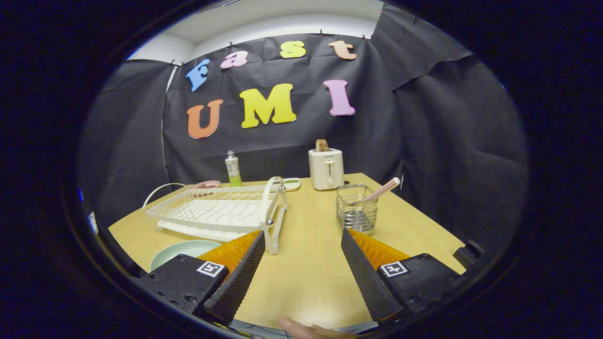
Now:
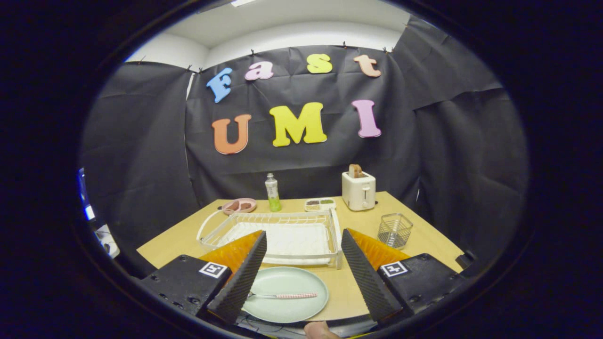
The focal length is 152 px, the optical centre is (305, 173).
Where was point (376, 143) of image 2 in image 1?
[351, 124]
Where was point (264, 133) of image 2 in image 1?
[233, 116]
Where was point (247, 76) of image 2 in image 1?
[222, 65]
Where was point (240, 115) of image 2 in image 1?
[213, 100]
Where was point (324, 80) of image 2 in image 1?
[296, 63]
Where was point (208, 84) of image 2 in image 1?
[187, 75]
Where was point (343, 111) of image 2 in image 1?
[314, 91]
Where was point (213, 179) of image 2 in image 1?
[185, 164]
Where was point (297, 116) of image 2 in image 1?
[266, 97]
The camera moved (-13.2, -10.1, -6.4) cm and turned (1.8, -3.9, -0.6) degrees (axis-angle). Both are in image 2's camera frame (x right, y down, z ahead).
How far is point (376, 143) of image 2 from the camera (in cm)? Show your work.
Same point in image 1: (351, 124)
Lens distortion: too large to triangulate
Depth: about 92.5 cm
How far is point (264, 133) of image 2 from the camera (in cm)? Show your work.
Same point in image 1: (233, 116)
Lens distortion: too large to triangulate
Depth: about 94.5 cm
